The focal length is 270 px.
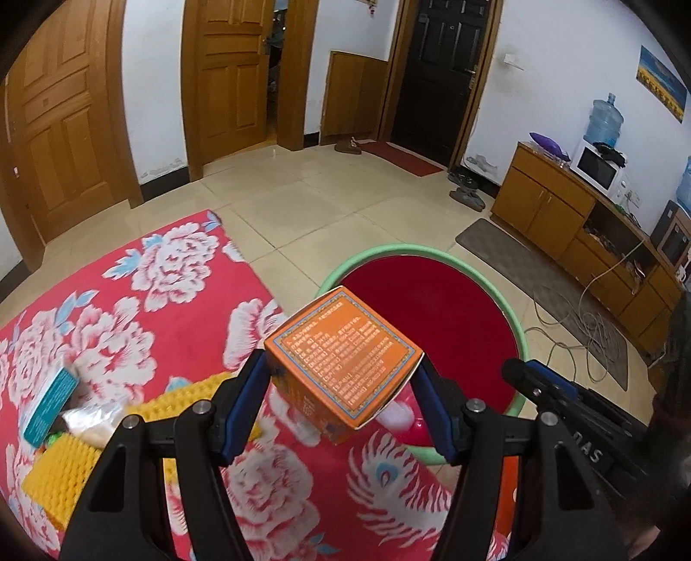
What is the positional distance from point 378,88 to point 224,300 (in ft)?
8.69

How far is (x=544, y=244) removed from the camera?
1.30 meters

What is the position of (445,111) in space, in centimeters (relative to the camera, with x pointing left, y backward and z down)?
(-94.0, -191.7, -159.3)

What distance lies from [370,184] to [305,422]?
5.564 feet

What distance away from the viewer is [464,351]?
0.35 metres

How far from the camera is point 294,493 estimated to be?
0.13 m

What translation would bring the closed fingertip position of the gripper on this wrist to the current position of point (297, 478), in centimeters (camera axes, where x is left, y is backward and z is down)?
(2.9, -0.7, 9.0)

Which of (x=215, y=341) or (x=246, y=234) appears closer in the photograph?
(x=215, y=341)

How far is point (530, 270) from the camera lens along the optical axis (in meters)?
1.25

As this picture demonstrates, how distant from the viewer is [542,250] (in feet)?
4.36

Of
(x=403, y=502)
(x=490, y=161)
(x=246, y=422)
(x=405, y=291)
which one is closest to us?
(x=246, y=422)

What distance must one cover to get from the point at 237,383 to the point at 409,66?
9.517ft

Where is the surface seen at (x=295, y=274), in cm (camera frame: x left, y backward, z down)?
(18.1, -102.5, -4.3)

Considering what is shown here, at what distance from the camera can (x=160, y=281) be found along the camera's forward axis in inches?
9.09

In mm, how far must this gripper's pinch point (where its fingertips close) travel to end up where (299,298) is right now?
831

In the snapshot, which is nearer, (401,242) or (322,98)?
(401,242)

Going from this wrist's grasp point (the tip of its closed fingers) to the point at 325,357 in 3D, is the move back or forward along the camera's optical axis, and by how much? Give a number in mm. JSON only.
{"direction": "back", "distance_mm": 38}

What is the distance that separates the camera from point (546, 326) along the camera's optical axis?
98.1 centimetres

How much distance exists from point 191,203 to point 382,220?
1.09 m

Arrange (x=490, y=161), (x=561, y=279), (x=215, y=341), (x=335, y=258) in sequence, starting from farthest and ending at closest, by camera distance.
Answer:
(x=490, y=161) → (x=561, y=279) → (x=335, y=258) → (x=215, y=341)

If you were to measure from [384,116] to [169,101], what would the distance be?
2.00 metres

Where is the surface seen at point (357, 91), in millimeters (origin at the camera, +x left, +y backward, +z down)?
(-139, -1917, -1738)

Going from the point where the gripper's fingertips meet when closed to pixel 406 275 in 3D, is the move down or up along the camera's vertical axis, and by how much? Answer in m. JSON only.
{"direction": "up", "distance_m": 0.047}

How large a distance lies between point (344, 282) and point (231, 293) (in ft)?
0.41

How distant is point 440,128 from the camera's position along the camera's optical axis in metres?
2.05

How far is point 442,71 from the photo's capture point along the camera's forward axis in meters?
1.70
